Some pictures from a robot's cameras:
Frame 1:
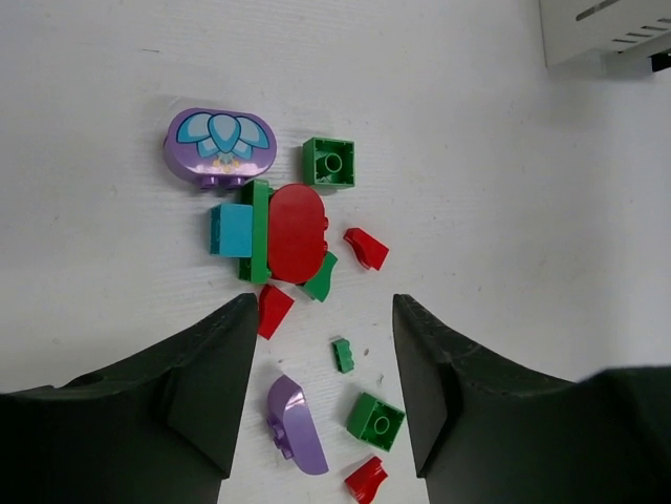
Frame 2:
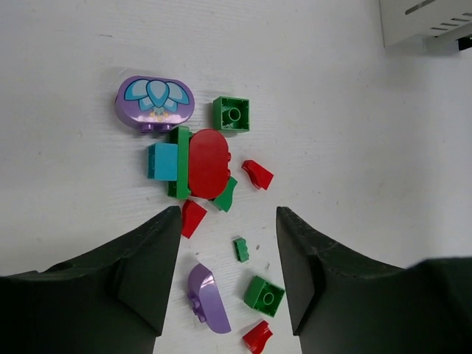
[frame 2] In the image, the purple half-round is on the left.
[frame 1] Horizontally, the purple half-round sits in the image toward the left.
